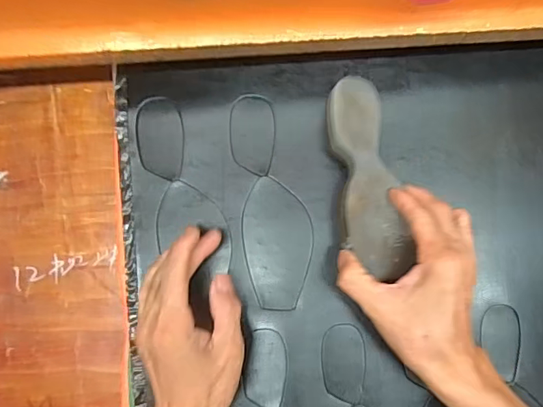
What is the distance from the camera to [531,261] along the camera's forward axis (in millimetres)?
418

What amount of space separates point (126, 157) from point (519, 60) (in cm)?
38.1

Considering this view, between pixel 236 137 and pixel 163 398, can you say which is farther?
pixel 236 137

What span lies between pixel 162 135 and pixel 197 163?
3.9 centimetres

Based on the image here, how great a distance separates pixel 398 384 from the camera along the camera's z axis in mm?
407

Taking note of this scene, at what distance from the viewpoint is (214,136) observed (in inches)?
17.45

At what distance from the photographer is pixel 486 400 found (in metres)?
0.314

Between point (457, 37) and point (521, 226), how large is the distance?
189mm

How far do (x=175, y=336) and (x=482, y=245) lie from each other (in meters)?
0.286

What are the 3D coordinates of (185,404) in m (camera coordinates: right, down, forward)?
(-0.063, 0.155, 0.364)

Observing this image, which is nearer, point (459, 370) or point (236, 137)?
point (459, 370)

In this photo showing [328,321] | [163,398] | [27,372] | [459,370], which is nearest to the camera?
[459,370]

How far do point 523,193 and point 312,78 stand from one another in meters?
0.232

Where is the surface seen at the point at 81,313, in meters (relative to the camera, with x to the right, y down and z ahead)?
(-0.180, 0.109, 0.486)

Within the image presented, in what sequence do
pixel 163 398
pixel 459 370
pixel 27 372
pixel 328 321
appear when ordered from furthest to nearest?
1. pixel 27 372
2. pixel 328 321
3. pixel 163 398
4. pixel 459 370

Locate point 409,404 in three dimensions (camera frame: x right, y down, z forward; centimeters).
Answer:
(12.7, 18.7, 40.2)

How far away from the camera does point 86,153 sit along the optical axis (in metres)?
0.499

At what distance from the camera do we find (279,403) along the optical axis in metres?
0.413

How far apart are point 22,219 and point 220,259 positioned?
7.94 inches

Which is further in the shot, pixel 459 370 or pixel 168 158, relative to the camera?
pixel 168 158

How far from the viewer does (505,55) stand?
1.414ft

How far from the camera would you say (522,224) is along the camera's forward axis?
1.380ft

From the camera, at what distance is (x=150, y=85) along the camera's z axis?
17.71 inches
